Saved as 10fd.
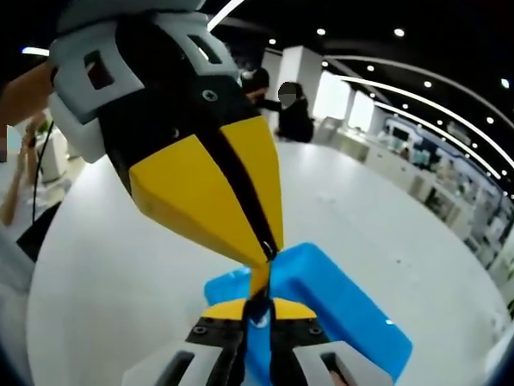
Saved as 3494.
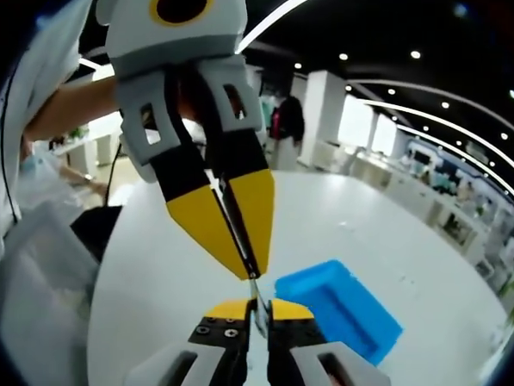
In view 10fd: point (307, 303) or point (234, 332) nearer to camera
point (234, 332)
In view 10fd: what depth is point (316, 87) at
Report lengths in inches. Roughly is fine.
roughly 116 in
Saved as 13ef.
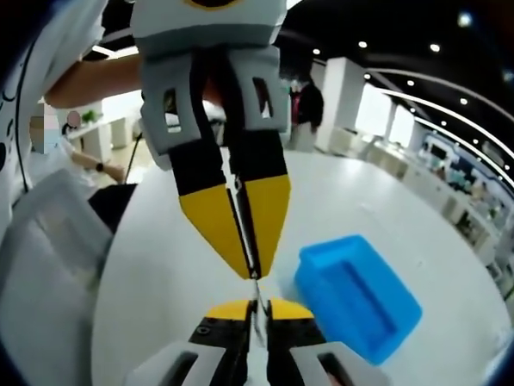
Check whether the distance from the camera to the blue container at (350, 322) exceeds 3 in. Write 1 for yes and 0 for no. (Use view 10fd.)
1
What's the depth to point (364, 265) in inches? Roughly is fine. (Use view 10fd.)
roughly 10 in
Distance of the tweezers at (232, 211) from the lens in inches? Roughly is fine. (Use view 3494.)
roughly 4 in
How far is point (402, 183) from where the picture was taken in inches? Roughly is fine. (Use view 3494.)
roughly 66 in
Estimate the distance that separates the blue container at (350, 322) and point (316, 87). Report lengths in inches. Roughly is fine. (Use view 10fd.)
roughly 146 in
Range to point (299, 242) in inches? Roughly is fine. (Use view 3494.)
roughly 15 in
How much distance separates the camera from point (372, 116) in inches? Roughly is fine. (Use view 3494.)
roughly 140 in
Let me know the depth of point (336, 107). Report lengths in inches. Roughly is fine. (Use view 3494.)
roughly 120 in
